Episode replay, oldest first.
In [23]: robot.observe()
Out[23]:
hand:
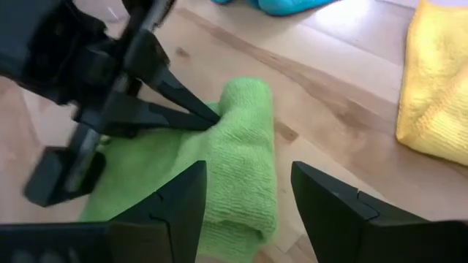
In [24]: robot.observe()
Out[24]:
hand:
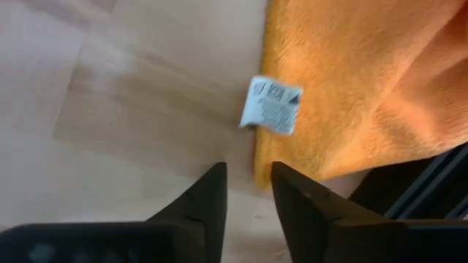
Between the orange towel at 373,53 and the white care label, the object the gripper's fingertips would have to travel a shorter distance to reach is the white care label.
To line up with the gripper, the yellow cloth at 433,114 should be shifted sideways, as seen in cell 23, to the left.
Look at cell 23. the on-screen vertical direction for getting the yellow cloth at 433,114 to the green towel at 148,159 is down
